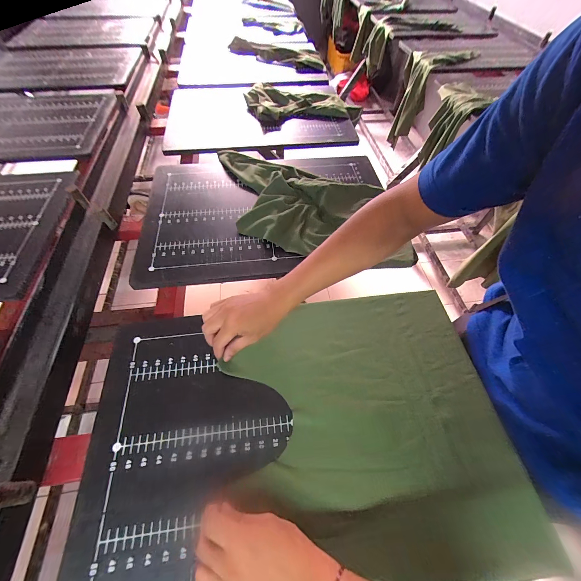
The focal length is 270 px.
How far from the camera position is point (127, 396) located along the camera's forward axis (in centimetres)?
40.5

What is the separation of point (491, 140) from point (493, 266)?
0.81 meters

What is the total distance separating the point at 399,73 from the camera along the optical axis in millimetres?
2117

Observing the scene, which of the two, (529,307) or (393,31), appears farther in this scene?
(393,31)

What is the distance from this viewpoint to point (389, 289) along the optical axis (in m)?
1.54

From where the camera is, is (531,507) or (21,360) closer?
(531,507)

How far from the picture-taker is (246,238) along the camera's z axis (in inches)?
23.03

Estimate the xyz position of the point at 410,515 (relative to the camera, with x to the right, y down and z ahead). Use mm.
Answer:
(154, 288, 341)

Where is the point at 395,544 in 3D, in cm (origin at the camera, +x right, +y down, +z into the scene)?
(12.8, 30.9, 32.4)

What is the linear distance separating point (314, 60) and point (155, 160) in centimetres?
119.3

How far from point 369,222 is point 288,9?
152.3 cm

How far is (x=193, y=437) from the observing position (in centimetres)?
38.1

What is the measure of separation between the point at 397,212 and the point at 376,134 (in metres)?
2.15

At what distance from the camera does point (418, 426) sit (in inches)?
15.61

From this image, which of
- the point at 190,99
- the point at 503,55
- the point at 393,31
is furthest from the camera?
the point at 393,31

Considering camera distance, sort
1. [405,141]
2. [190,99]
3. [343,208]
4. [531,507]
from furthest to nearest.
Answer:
1. [405,141]
2. [190,99]
3. [343,208]
4. [531,507]

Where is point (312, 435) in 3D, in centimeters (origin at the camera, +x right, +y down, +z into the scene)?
(3.2, 21.2, 38.9)

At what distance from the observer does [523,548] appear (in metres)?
0.32

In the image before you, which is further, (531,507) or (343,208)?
(343,208)

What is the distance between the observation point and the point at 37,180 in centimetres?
66.2

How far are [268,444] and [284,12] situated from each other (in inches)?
68.81

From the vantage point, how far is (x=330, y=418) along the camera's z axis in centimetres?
40.4

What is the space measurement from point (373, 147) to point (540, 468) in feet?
6.93
